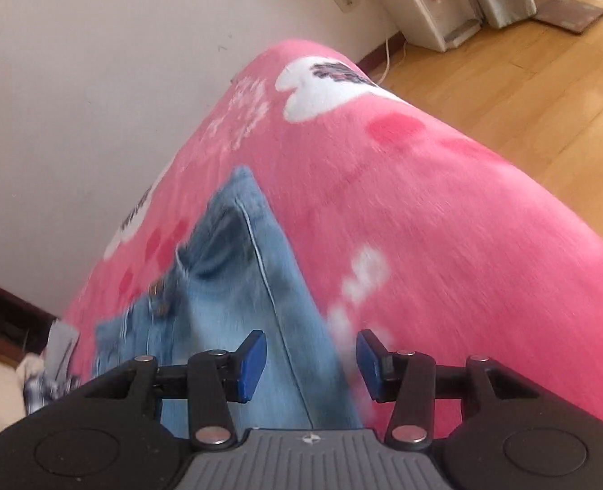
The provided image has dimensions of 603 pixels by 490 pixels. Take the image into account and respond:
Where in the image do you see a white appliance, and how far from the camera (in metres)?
(432, 12), 0.889 metres

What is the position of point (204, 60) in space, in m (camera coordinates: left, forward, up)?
(0.367, 1.074, 0.690)

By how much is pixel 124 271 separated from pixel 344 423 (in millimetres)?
436

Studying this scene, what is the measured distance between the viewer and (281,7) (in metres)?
1.007

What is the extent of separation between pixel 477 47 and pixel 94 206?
1.682 metres

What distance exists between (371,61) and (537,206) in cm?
129.4

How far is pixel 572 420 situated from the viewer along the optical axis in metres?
0.043

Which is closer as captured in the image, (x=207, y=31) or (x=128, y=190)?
(x=207, y=31)

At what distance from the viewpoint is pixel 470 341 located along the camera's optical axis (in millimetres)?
128

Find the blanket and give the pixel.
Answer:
(450,242)

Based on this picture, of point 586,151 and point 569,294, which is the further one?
point 586,151

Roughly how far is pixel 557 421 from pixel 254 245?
20.5cm

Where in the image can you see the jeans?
(234, 282)

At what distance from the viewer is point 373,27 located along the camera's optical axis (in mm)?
1119

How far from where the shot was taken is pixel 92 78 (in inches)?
38.50

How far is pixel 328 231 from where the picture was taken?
218 mm

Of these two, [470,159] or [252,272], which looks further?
[252,272]

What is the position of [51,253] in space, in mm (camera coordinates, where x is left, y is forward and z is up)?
(1280, 1353, -36)

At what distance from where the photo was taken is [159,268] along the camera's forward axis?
14.68 inches

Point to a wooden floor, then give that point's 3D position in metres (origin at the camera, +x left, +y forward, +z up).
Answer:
(562, 84), at (-0.711, 0.622, 0.447)

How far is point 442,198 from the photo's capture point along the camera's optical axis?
0.173 m
